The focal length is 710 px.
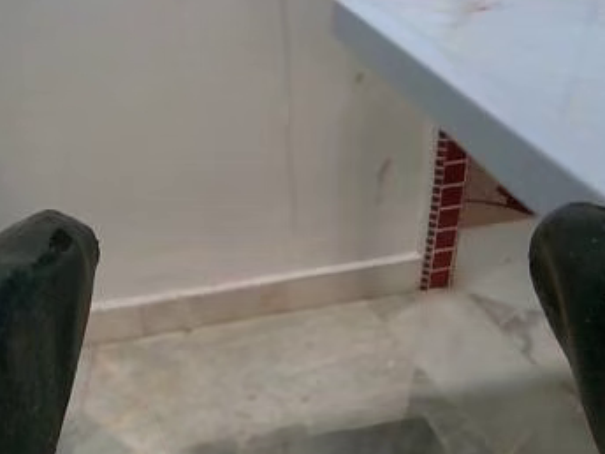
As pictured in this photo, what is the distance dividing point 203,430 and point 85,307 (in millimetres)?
1139

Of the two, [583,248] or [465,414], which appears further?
[465,414]

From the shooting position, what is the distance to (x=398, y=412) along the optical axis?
1219 millimetres

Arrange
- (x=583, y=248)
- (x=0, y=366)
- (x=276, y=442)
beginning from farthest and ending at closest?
1. (x=276, y=442)
2. (x=583, y=248)
3. (x=0, y=366)

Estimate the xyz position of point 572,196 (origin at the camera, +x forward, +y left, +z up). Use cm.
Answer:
(43.0, -15.8, 1.9)

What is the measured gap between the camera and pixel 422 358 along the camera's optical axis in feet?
4.361

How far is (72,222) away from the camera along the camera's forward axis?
96 millimetres

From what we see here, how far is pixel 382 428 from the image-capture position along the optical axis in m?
1.189

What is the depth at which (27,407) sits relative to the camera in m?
0.075

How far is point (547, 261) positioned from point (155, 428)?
3.822 ft

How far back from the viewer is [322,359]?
1.323 m

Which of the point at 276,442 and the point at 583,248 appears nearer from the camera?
the point at 583,248

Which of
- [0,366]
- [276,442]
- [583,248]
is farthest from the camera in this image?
[276,442]

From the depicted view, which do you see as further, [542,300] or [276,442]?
[276,442]

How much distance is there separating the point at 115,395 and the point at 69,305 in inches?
48.37

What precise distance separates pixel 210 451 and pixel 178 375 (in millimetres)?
184

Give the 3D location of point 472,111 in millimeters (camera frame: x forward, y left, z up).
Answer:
(524, -123, 84)

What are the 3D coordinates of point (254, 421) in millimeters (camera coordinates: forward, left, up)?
(1201, 82, -323)

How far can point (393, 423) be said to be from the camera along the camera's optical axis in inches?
47.25

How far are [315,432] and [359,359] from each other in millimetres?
187

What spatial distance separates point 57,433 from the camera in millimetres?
88

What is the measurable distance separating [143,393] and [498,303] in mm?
717

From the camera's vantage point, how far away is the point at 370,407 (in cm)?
123.0
